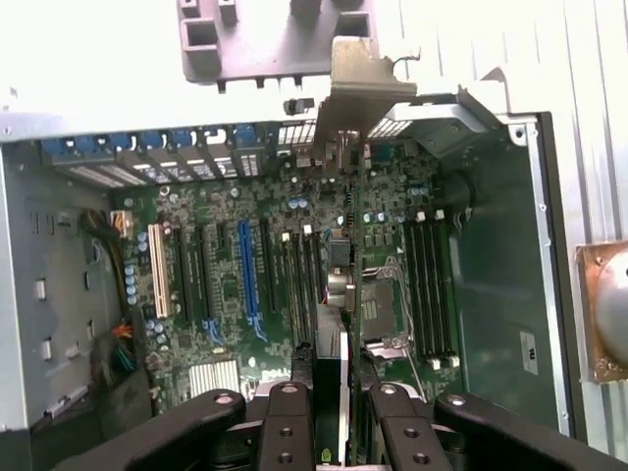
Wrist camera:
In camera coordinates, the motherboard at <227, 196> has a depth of 0.377 m.
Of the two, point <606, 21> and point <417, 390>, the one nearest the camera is point <417, 390>.
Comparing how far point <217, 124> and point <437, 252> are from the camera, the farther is point <437, 252>.
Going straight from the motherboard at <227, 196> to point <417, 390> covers 0.272 m.
